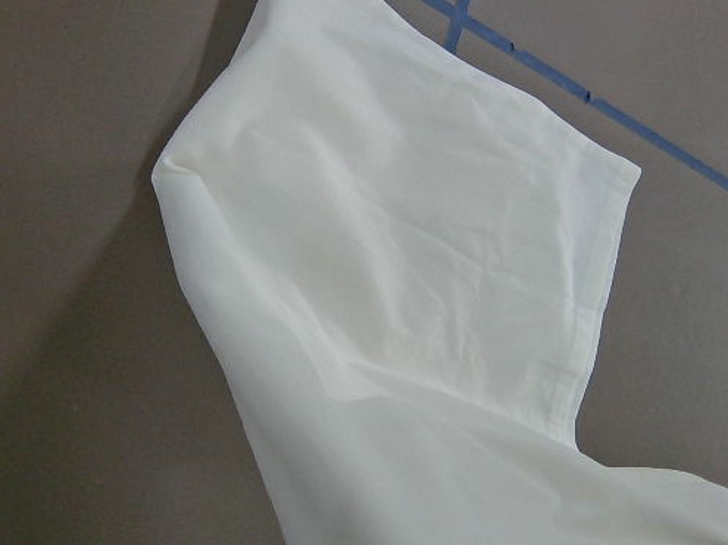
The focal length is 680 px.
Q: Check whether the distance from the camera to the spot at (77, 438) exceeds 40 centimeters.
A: no
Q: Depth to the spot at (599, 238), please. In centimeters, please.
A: about 49.7 centimeters
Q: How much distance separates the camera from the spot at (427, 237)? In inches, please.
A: about 16.7 inches
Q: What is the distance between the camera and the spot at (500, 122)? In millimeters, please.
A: about 455 millimeters
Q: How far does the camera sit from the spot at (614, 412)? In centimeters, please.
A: about 51.1 centimeters
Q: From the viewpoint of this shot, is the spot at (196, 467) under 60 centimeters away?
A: yes
